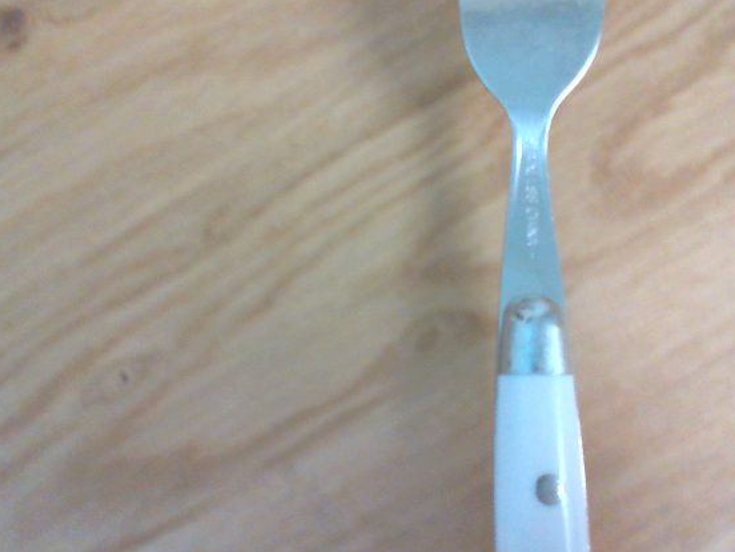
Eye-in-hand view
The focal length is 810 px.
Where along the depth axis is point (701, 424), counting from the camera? about 150 millimetres
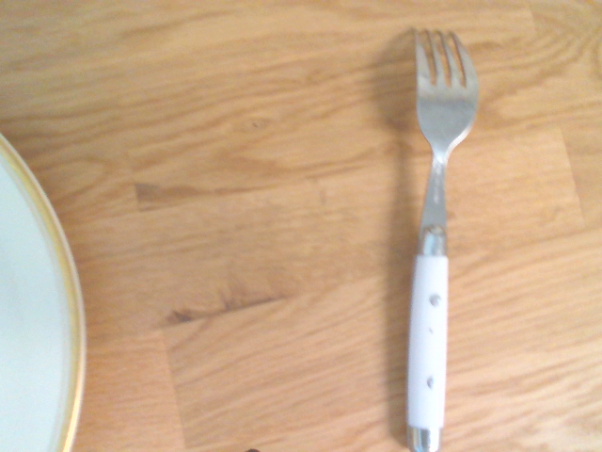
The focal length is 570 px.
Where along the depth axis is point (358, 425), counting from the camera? about 237 millimetres
